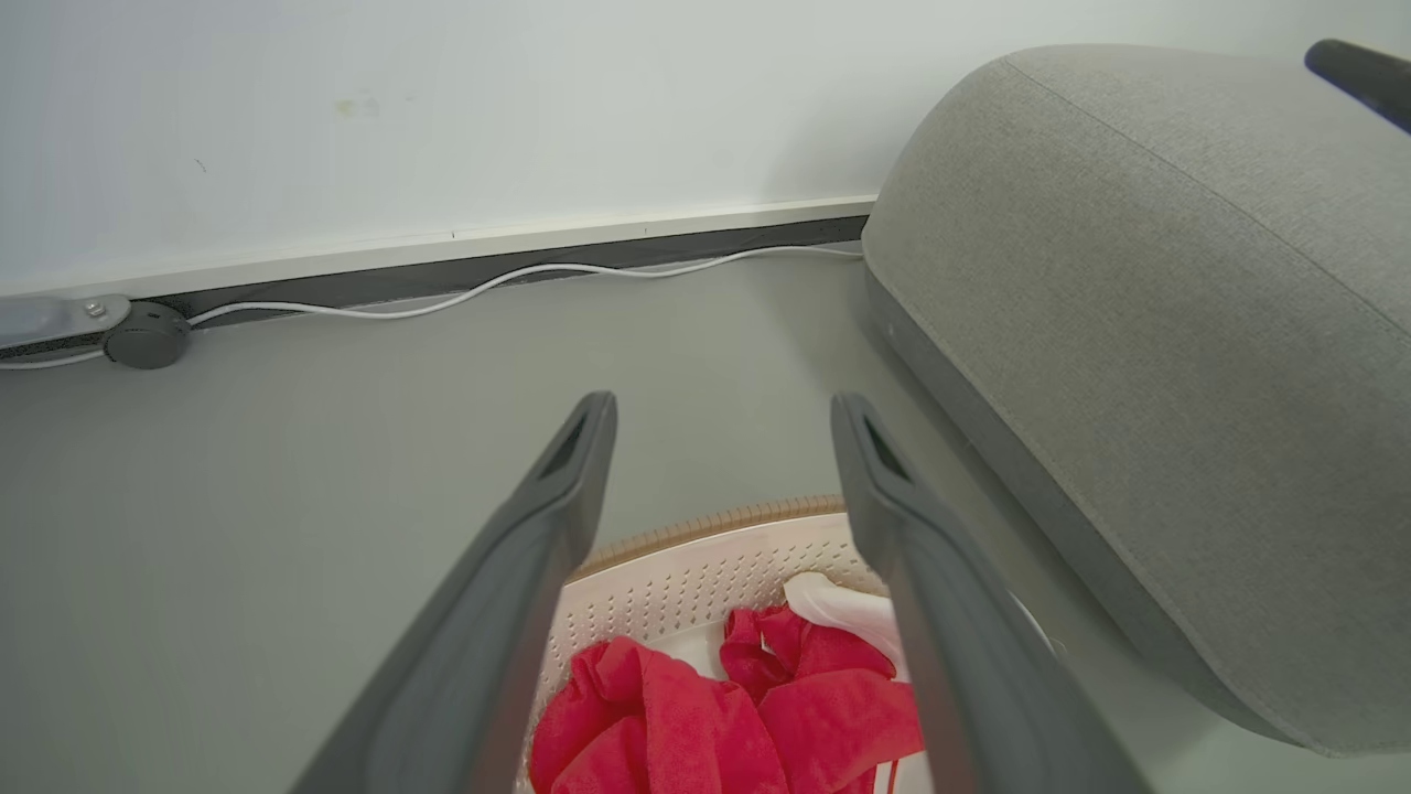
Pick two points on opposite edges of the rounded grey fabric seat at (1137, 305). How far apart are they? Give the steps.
True size ≈ 48.3 cm
Edges: (1137, 47), (1137, 648)
Size in the image = 648 − 47 = 601 px
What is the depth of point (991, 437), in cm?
49.1
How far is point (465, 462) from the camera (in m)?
0.458
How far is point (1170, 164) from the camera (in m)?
0.343
